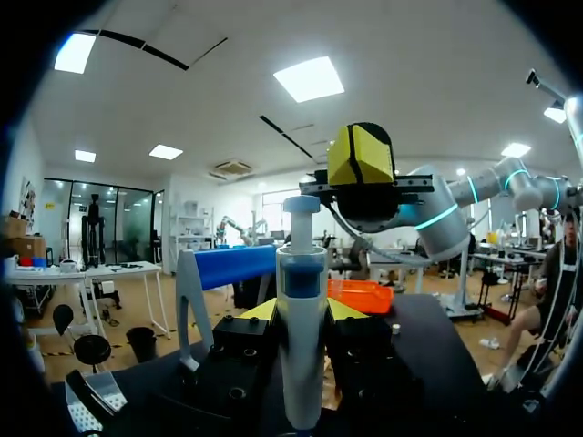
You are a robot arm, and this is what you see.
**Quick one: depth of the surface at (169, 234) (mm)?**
3955 millimeters

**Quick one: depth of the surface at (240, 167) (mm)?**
4170 millimeters

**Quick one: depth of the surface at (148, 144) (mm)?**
2476 millimeters

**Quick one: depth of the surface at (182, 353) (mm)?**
295 millimeters

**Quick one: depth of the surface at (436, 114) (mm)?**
1845 millimeters

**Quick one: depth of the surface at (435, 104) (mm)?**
1643 millimeters

